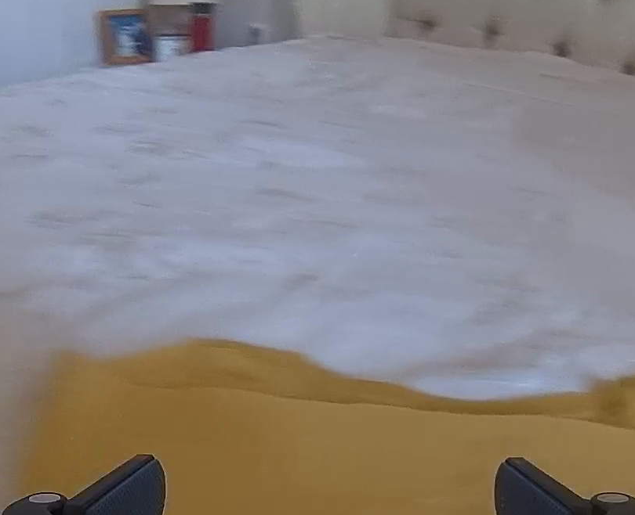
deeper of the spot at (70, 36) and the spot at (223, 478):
the spot at (70, 36)
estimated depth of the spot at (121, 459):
228 millimetres
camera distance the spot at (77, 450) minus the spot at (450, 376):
-81 millimetres
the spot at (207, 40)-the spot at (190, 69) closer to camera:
the spot at (190, 69)
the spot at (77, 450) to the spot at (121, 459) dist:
21 millimetres
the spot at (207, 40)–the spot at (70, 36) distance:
426 millimetres
